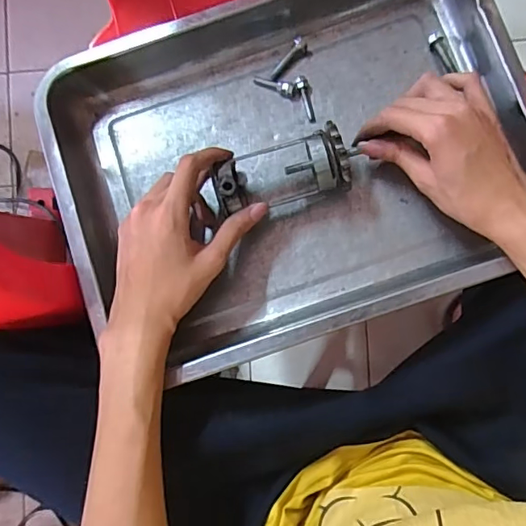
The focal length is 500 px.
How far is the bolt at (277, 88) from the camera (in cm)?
44.9
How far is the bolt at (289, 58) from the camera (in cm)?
44.8
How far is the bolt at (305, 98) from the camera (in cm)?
44.6
